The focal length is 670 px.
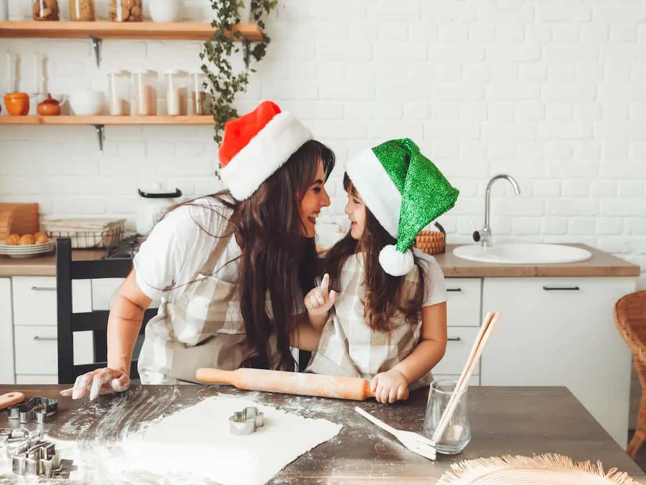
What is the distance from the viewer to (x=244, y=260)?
1722mm

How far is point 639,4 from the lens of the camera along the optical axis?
318 cm

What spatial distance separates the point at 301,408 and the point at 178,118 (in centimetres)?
202

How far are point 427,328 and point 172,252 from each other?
68cm

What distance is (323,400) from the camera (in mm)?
1378

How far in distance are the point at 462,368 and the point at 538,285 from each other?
47 centimetres

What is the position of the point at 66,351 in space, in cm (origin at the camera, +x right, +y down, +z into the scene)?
(-68, 29, 176)

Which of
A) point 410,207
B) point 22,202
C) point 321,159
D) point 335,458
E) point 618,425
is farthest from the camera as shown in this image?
point 22,202

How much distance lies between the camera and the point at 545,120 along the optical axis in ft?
10.7

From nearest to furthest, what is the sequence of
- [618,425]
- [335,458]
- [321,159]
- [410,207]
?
1. [335,458]
2. [410,207]
3. [321,159]
4. [618,425]

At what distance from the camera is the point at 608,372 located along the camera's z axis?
278cm

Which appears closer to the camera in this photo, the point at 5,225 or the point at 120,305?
the point at 120,305

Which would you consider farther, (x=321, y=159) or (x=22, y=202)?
(x=22, y=202)

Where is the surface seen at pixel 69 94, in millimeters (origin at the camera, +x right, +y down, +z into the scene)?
(-1237, -721, 3246)

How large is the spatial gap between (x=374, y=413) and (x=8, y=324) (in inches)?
79.8

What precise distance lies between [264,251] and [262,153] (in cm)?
26

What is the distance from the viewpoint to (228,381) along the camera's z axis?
1445mm

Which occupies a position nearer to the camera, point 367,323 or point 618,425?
point 367,323

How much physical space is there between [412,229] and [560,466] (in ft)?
2.09

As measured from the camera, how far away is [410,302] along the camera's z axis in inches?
66.2

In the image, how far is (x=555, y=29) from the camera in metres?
3.20

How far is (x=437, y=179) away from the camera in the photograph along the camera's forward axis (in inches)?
61.1

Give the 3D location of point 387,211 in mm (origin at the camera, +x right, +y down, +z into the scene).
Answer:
(164, -79, 1685)
